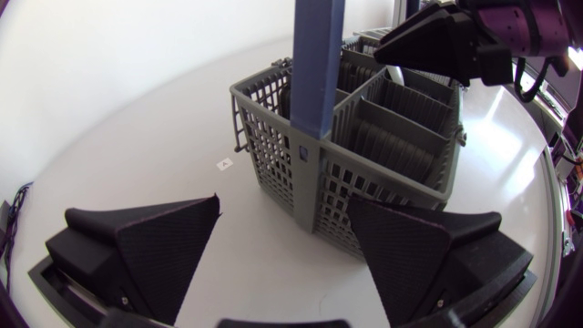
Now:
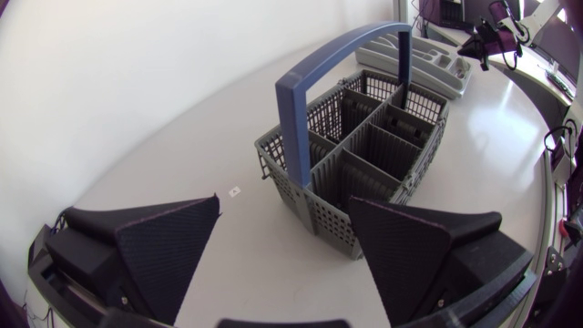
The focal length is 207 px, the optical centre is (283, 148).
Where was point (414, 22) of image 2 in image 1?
hidden
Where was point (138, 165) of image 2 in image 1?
[107, 135]
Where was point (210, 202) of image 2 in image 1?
on the gripper
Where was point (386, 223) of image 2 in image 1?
on the gripper
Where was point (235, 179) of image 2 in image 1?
[225, 150]
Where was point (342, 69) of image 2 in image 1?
hidden
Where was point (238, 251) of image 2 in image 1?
[230, 245]
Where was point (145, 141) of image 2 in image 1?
[118, 111]
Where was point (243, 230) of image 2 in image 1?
[237, 215]
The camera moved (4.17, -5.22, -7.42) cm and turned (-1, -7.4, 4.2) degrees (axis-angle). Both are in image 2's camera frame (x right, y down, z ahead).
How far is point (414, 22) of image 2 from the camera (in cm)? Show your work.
Match in image 1: hidden, so can't triangulate
Estimated depth ≈ 105.9 cm
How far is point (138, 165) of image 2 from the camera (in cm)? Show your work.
Match in image 1: (107, 135)
Lens distortion: too large to triangulate
Estimated depth ≈ 44.8 cm
